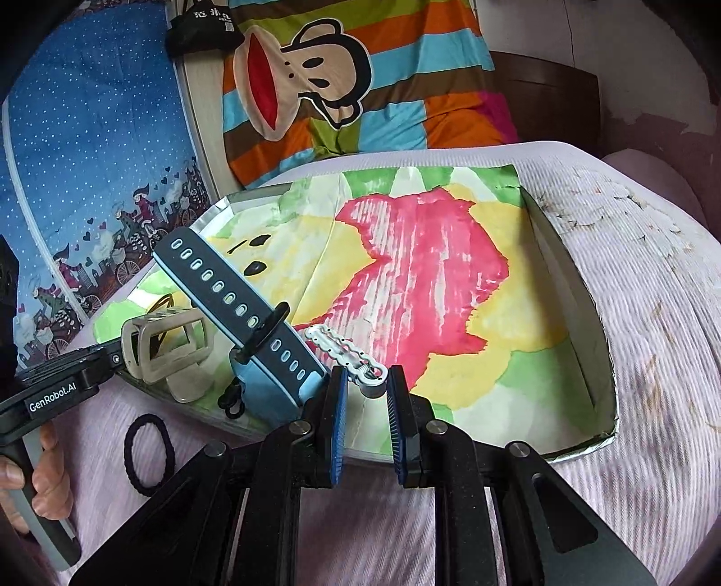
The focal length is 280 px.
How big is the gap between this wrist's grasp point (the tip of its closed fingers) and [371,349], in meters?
0.032

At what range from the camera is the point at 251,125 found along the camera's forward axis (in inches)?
39.83

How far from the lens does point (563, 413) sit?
103mm

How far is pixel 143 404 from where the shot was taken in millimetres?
146

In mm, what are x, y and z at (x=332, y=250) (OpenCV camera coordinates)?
(-25, -46, 234)

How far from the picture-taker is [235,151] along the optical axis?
3.602 feet

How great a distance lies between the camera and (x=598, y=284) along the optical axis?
14.3cm

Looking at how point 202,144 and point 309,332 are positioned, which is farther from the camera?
point 202,144

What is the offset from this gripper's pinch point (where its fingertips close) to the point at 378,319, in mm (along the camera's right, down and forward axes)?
(10, -27, 45)

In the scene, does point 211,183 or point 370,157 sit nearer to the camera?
point 370,157

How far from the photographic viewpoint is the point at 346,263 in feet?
0.722

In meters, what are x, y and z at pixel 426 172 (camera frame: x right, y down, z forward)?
(0.065, -0.130, 0.248)

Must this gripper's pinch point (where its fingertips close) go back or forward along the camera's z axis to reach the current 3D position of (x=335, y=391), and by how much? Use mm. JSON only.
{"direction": "back", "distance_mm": 31}

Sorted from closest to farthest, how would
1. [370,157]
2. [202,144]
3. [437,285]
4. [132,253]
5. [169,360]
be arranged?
[169,360] → [437,285] → [370,157] → [132,253] → [202,144]

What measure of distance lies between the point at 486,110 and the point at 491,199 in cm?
108.2

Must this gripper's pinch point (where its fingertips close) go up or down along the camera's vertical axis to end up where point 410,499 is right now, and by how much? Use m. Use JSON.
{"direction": "down", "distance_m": 0.045}

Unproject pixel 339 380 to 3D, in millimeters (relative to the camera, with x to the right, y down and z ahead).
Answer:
(-9, 30, 105)

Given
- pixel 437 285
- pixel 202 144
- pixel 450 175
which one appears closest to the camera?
pixel 437 285

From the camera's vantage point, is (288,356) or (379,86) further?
(379,86)

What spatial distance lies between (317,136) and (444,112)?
1.788ft

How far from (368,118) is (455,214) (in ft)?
3.367

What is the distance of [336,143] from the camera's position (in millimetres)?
1047

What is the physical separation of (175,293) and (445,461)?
26.9cm

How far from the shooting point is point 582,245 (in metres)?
0.168

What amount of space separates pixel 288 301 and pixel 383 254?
0.276ft

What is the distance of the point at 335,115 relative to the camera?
1028 mm

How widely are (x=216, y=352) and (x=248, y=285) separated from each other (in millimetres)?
111
